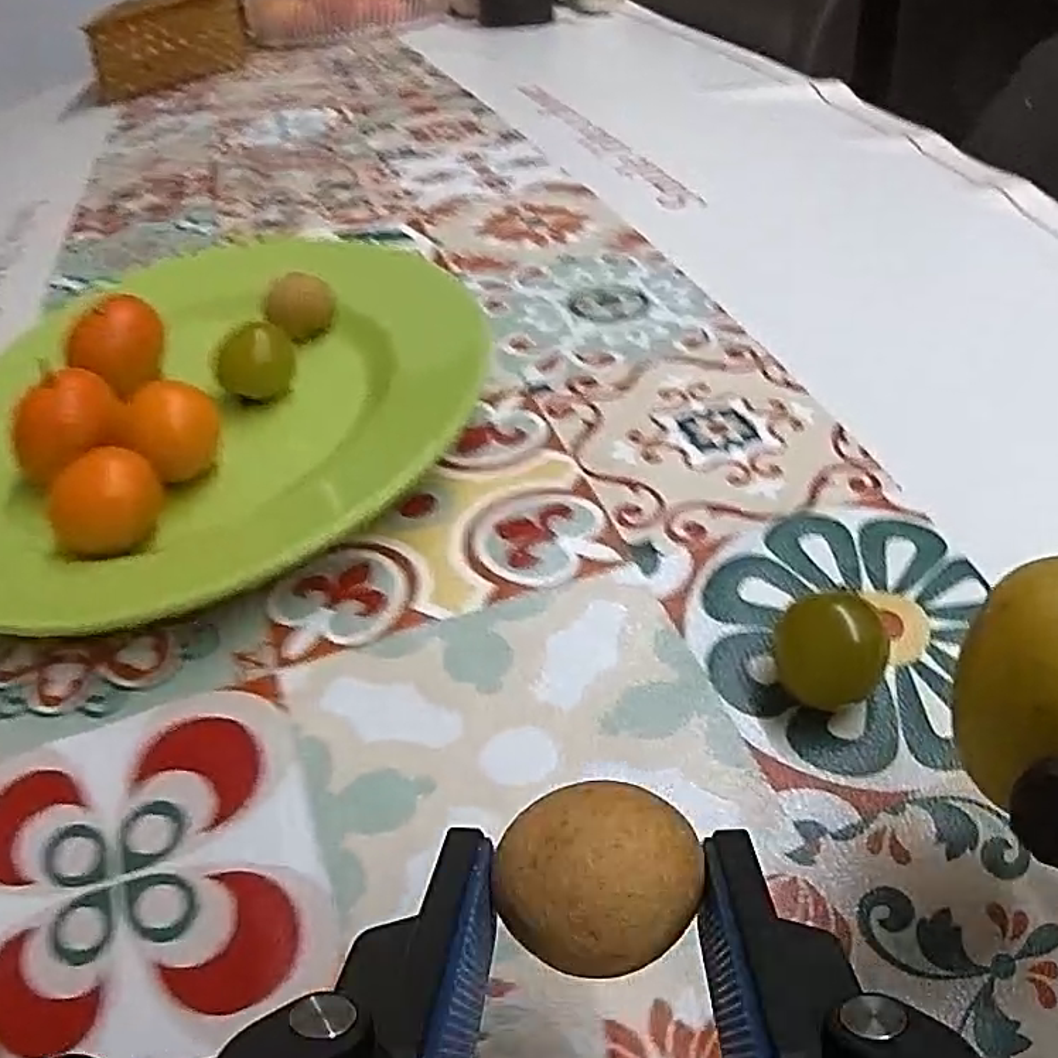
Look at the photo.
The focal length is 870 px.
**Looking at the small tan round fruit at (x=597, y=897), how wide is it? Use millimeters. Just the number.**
27

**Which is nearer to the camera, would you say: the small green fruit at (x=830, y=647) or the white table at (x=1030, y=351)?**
small green fruit

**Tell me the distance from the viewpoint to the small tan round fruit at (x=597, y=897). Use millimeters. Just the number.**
102

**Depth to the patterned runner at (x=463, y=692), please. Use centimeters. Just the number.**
21

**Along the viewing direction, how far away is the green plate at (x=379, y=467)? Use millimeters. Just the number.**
233

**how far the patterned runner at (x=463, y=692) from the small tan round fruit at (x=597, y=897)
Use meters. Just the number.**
0.11

